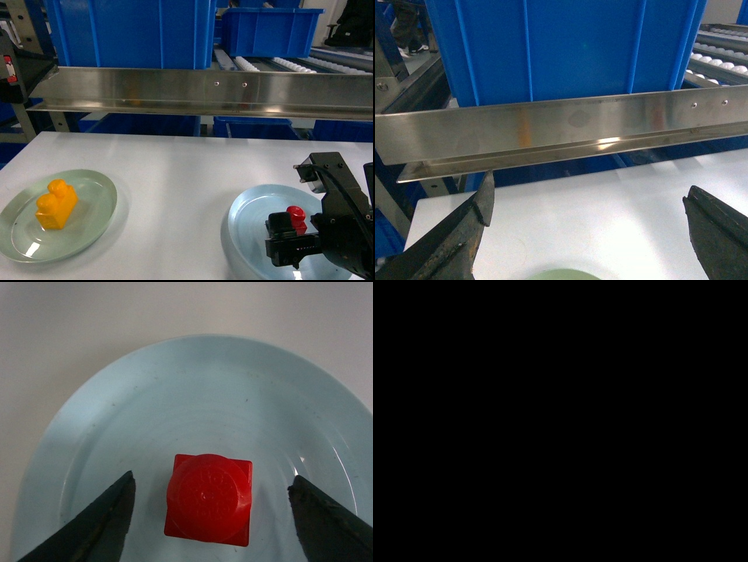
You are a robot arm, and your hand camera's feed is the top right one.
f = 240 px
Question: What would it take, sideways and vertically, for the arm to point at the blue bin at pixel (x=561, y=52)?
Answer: 1.2 centimetres left, then 2.2 centimetres up

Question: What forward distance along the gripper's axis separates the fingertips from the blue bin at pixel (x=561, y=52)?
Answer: About 22.2 centimetres

